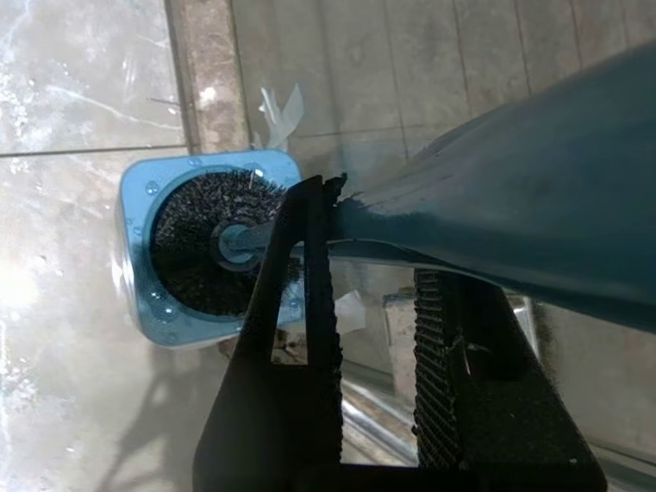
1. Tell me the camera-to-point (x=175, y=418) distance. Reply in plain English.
The depth is 393 millimetres.
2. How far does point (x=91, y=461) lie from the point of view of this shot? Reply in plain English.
That's 371 millimetres.
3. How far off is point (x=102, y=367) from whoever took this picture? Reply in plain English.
Point (x=102, y=367) sits about 377 millimetres away.
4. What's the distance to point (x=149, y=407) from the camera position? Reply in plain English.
Approximately 387 millimetres.
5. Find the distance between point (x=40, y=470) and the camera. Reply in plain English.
358 millimetres or so.
